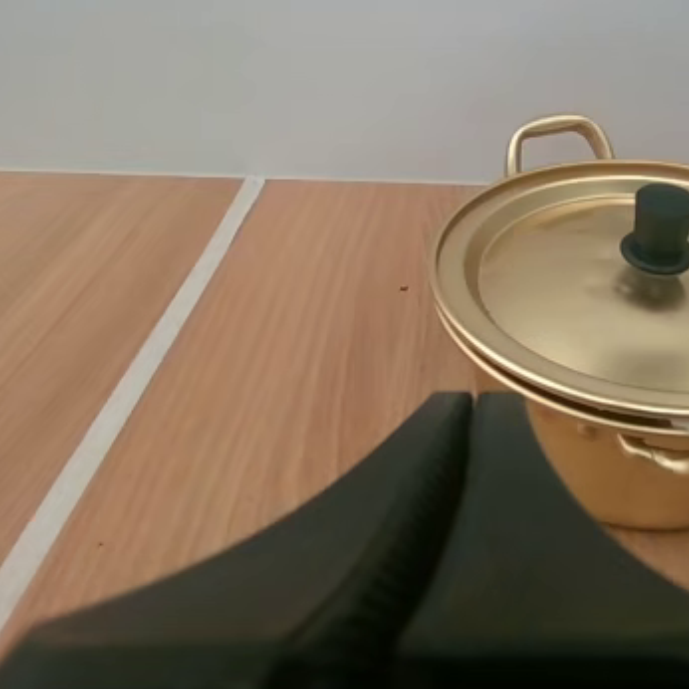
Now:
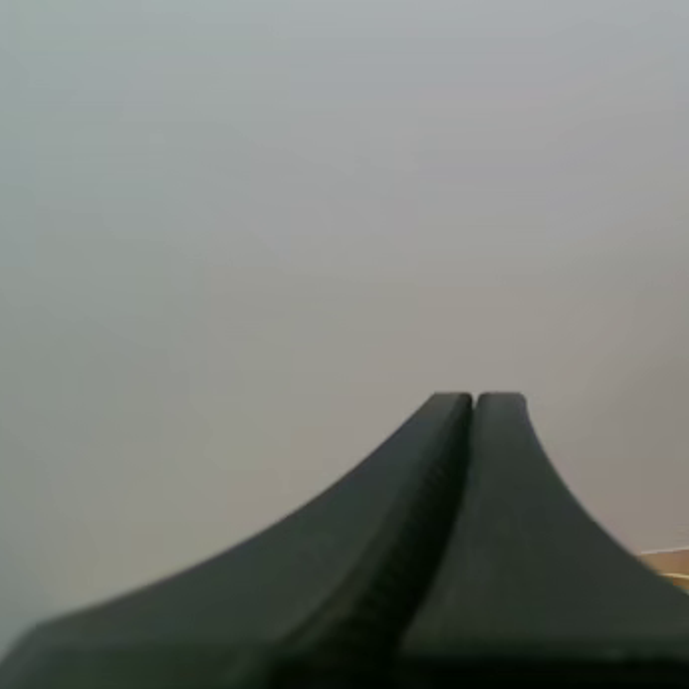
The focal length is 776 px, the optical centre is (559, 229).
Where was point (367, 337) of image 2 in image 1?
out of view
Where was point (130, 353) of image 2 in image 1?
out of view
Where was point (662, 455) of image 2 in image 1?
[680, 68]
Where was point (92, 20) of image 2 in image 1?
out of view
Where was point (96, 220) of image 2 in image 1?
out of view
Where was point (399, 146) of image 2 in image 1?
out of view
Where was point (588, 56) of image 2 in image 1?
out of view
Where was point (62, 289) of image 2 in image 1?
out of view
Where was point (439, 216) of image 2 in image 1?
out of view
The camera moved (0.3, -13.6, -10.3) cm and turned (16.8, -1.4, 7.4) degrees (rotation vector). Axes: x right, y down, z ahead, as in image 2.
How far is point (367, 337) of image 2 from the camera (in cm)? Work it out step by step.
Match in image 1: out of view, so can't triangulate
Depth by eye ≈ 53.8 cm
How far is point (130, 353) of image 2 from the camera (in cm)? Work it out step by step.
Match in image 1: out of view, so can't triangulate
Depth by eye ≈ 52.9 cm
